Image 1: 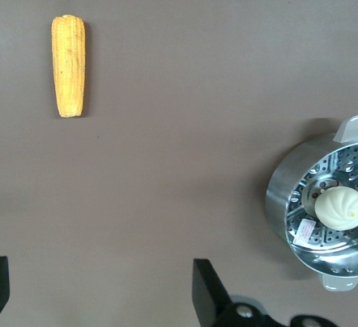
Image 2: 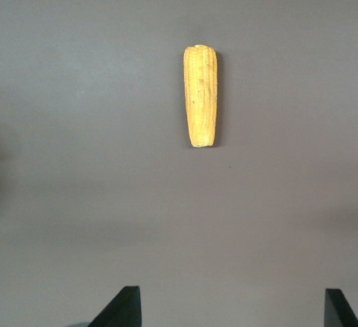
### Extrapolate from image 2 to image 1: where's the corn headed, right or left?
left

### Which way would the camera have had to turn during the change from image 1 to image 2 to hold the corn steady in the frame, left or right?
right

